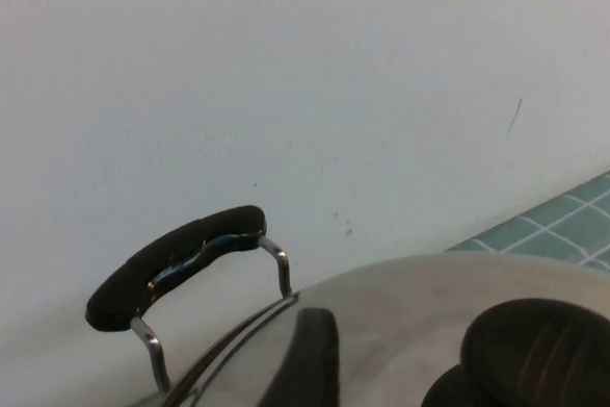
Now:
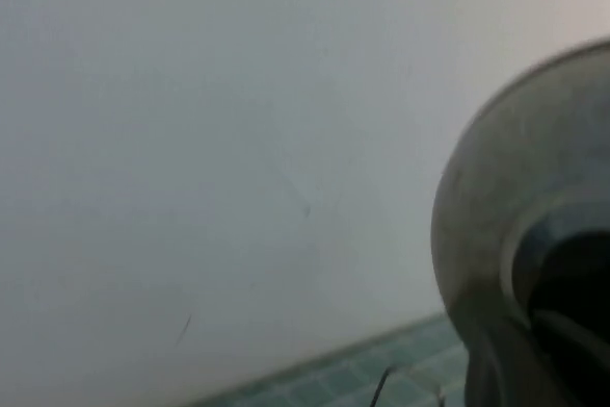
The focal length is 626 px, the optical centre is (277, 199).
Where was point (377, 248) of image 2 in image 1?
out of view
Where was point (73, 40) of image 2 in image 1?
out of view
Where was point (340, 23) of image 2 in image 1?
out of view
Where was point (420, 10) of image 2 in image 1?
out of view
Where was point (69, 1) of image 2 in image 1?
out of view
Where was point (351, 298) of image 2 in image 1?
out of view
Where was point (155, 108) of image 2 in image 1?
out of view
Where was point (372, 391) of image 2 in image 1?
out of view
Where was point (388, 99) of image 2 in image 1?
out of view
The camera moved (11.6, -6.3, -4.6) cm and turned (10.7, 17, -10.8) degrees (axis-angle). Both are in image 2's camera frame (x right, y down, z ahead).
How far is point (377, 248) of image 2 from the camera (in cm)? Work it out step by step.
Match in image 1: out of view, so can't triangulate
Estimated depth ≈ 68.1 cm
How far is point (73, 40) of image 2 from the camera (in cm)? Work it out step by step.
Match in image 1: out of view, so can't triangulate
Estimated depth ≈ 39.8 cm
